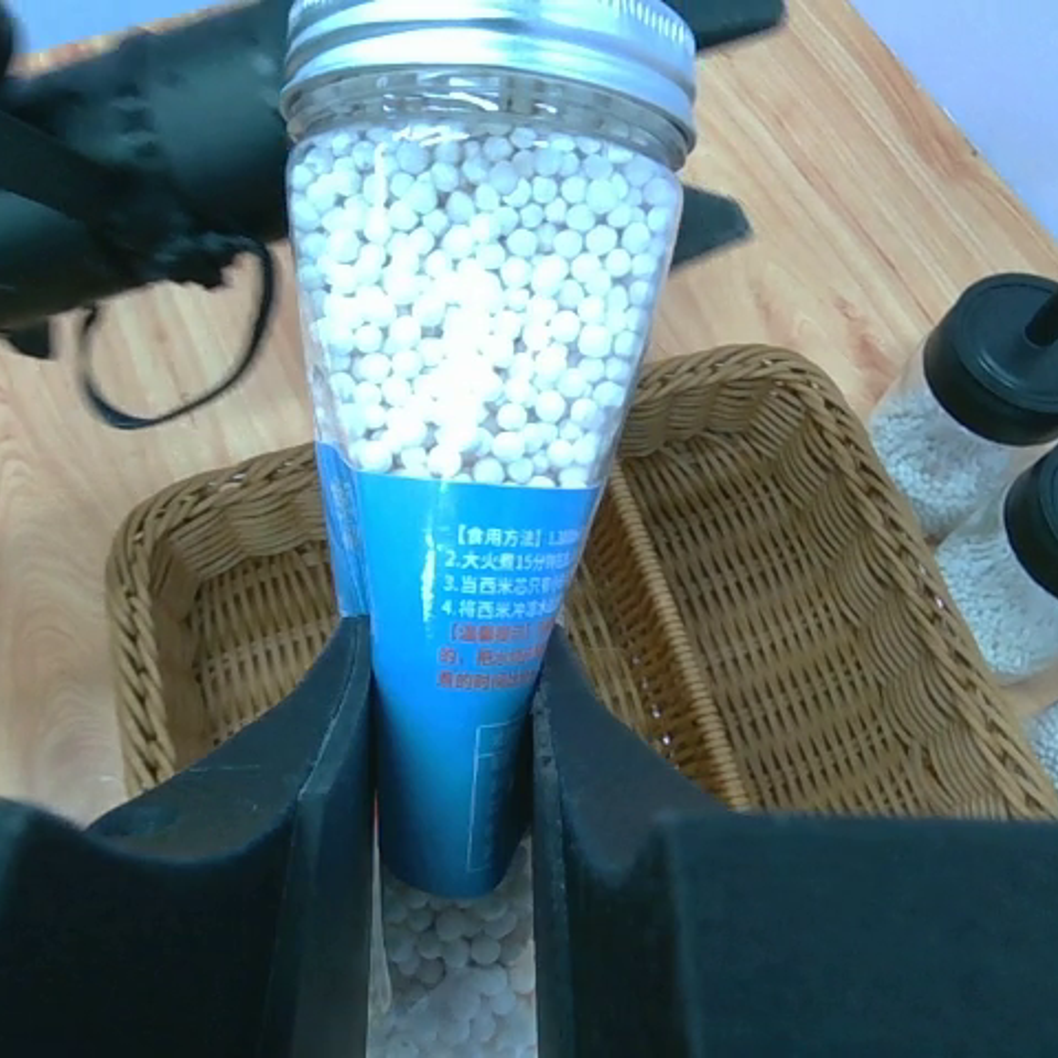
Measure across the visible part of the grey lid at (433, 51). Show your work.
Physical size ≈ 4.9 cm
Endpoints: (289, 40), (693, 73)
Size in the image = √((693 − 289)² + (73 − 40)²) = 405 px
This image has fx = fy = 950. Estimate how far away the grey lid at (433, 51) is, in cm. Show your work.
Distance = focal length × physical size ÷ size in the image = 950 × 4.9 ÷ 405 = 11.5 cm
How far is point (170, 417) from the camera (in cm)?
42.9
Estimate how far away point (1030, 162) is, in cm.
49.9
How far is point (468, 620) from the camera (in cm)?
11.3
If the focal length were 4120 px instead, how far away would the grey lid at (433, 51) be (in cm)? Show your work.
Distance = focal length × physical size ÷ size in the image = 4120 × 4.9 ÷ 405 = 49.8 cm
